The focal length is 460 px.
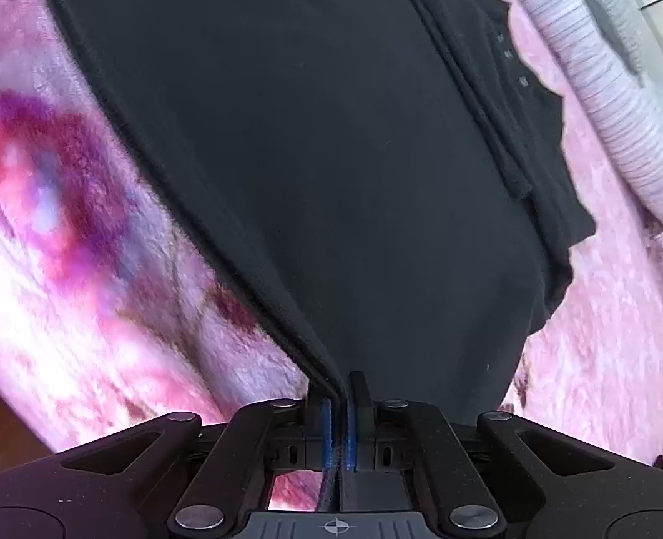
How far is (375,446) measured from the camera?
9.5cm

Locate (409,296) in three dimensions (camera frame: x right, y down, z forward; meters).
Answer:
(0.043, 0.015, 0.258)

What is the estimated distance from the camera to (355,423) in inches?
3.92

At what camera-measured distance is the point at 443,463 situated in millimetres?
70

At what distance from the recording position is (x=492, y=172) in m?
0.378

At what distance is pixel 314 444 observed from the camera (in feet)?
0.316

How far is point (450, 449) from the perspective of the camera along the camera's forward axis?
0.075 metres

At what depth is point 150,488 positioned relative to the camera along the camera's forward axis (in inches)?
2.38

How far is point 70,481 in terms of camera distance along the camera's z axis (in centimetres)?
5.7

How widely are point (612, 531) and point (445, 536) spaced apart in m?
0.023

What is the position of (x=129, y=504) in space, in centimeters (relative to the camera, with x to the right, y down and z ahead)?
(-2.8, 3.2, 5.4)
